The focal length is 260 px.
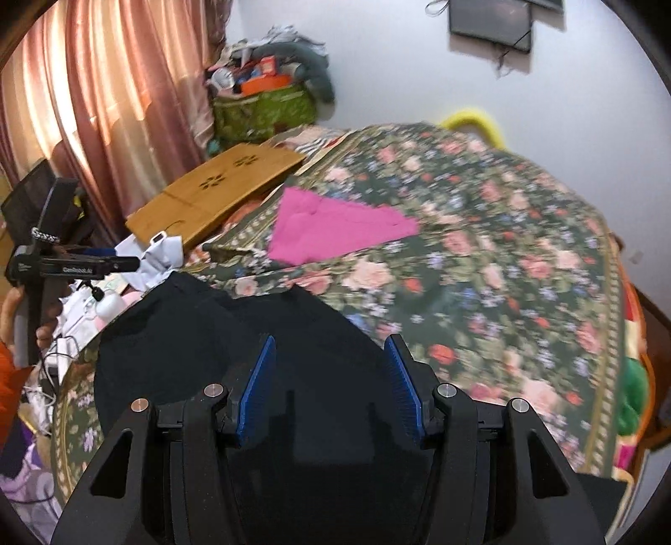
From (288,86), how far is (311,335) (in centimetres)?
152.6

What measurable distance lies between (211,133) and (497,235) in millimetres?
1755

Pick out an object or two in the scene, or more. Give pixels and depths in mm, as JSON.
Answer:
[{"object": "black pants", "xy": [189, 336], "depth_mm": 243}, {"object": "folded pink cloth", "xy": [336, 231], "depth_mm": 442}, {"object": "green bag", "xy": [264, 109], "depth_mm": 1177}]

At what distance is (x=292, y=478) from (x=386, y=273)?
23.8cm

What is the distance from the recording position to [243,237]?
443 mm

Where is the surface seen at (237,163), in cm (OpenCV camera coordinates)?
(-28.6, -36.1, 71.7)

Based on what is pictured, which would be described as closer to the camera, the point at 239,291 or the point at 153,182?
the point at 239,291

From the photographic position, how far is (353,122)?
4.645ft

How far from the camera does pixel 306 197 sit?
0.483 m

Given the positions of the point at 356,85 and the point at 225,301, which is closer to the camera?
the point at 225,301

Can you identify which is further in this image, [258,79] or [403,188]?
[258,79]

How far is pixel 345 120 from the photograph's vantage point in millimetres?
1432

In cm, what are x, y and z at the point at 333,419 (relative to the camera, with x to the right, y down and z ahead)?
(0.3, 10.5, 17.3)

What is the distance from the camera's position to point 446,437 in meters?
0.056

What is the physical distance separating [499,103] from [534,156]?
0.317 metres

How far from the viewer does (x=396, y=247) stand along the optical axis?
1.100 feet

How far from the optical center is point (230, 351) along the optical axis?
21.5 centimetres

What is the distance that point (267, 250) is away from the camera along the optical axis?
0.436m
